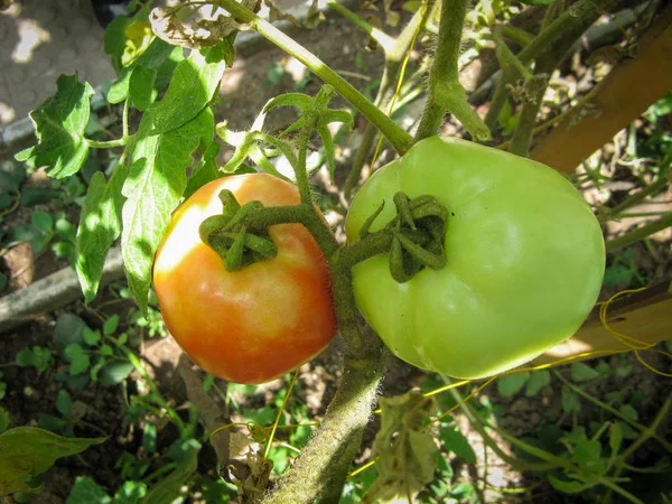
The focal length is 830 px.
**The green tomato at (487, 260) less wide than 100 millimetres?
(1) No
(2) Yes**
(2) Yes

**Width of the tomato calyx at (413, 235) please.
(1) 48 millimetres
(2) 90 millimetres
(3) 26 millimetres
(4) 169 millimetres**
(3) 26 millimetres

